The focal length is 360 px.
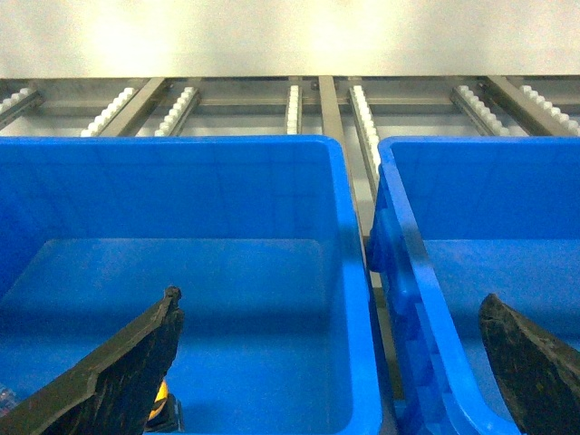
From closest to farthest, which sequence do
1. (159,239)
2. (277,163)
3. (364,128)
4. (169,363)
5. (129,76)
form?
(169,363), (277,163), (159,239), (364,128), (129,76)

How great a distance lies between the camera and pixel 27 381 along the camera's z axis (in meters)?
0.38

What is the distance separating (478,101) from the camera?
0.90 metres

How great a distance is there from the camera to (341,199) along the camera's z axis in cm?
34.6

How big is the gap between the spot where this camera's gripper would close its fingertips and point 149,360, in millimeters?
47

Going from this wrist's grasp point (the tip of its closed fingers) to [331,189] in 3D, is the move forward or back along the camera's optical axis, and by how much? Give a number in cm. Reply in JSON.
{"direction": "forward", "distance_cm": 28.0}

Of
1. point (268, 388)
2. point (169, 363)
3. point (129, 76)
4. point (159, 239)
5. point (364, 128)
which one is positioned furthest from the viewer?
point (129, 76)

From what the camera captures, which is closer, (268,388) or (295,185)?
(268,388)

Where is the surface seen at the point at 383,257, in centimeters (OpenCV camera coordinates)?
(8.8, 3.0, 37.1)

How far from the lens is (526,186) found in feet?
1.50

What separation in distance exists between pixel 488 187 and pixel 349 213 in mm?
234

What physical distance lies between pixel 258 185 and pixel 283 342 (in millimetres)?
187

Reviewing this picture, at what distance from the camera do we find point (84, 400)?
64 mm

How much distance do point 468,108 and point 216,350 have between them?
2.755 feet

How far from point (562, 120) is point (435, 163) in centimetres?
61.8

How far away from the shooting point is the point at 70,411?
0.06m

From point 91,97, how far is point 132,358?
45.25 inches

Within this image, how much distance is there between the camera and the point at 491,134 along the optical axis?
0.82 metres

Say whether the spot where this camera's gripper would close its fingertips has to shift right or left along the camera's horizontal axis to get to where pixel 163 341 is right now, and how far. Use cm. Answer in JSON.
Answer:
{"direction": "left", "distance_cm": 4.1}

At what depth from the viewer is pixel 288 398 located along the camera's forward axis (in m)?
0.36

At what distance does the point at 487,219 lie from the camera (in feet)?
1.63

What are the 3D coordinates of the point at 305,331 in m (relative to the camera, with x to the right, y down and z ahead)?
(0.011, 0.118, 0.418)

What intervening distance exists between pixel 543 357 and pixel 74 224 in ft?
1.82

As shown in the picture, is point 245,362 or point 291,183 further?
point 291,183

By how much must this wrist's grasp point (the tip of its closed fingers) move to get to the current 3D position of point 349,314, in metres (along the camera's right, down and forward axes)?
(0.027, 0.037, 0.150)

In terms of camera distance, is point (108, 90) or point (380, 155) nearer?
point (380, 155)

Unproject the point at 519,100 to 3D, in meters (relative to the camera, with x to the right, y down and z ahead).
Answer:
(0.533, -0.307, 0.868)
